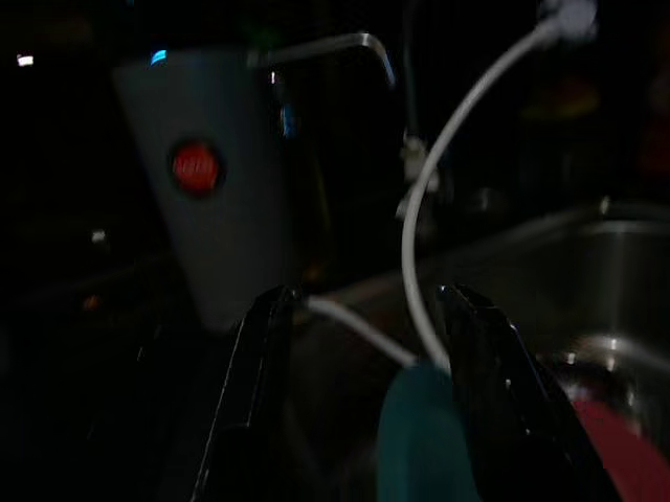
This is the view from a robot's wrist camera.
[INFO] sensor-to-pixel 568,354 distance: 56.5 centimetres.
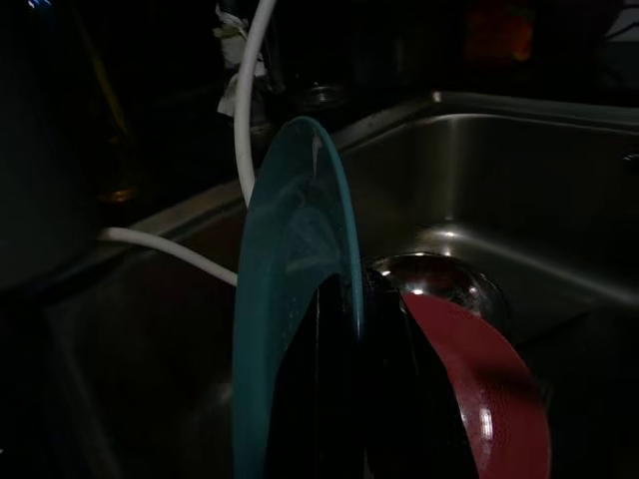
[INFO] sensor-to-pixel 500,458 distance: 29.4 centimetres.
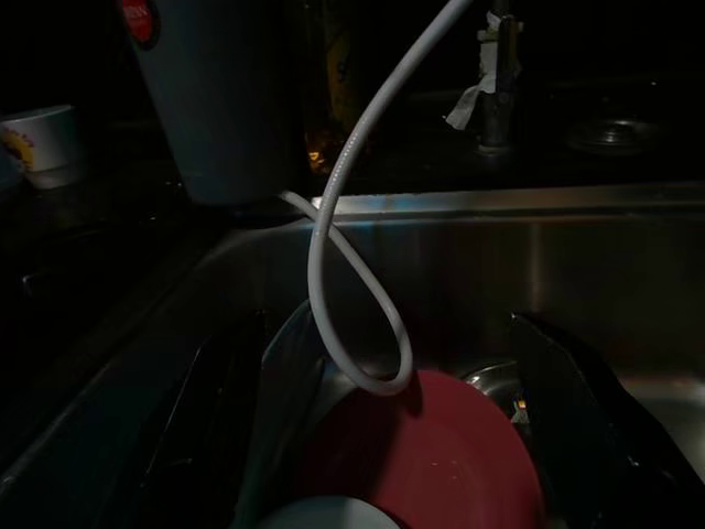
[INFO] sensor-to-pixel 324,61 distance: 38.5 centimetres.
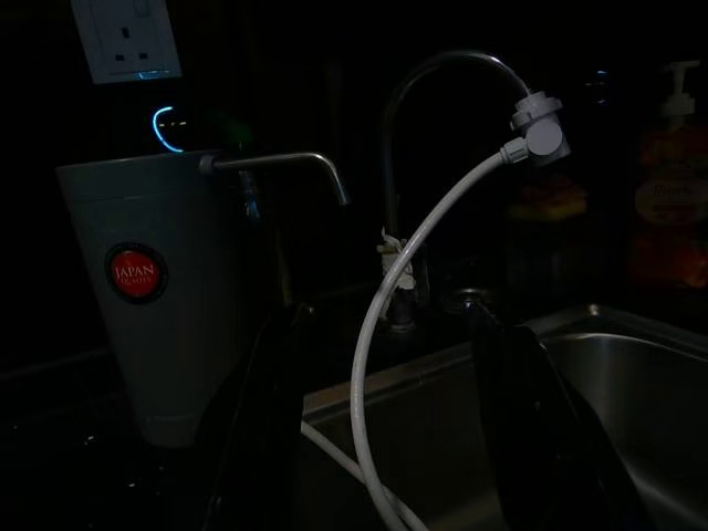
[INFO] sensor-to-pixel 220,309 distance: 36.3 centimetres.
